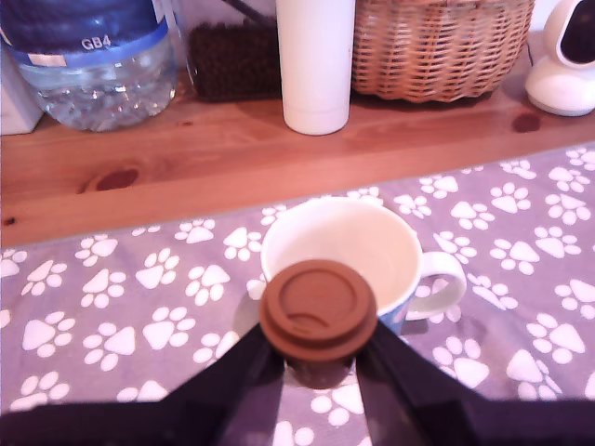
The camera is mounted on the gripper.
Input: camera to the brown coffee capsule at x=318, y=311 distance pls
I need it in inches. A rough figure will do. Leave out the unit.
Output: 4
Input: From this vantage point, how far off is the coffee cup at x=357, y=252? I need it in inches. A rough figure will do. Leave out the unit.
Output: 10
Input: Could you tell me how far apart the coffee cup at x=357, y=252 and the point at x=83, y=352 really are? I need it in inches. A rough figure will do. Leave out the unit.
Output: 7
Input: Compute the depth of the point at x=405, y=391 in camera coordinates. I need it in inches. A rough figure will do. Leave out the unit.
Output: 3
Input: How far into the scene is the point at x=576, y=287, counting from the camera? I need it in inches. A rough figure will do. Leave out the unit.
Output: 11
